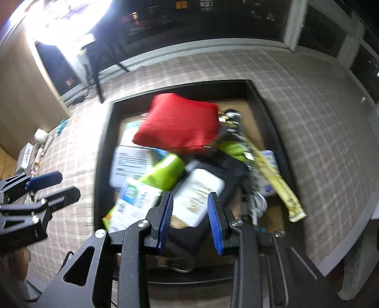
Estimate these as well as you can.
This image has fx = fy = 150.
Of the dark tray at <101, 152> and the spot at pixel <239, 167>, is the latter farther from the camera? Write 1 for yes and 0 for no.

0

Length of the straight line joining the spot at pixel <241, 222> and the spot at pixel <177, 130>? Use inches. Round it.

Around 6 inches.

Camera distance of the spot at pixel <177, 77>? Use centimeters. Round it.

About 35 centimeters from the camera.

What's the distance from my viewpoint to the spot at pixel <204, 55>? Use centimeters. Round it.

It's about 39 centimeters away.

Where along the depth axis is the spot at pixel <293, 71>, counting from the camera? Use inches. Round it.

I'd estimate 14 inches.

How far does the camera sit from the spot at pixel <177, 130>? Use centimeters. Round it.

That's 19 centimeters.

